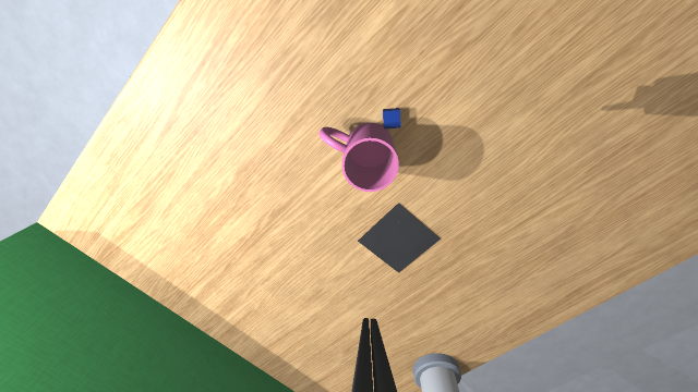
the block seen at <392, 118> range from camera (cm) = 39
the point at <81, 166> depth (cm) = 47
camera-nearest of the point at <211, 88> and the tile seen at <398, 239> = point at <211, 88>
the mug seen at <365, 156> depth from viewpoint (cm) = 43
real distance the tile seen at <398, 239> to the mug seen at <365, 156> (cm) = 15
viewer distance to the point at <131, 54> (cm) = 107
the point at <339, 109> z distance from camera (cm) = 41
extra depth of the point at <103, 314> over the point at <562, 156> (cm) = 11
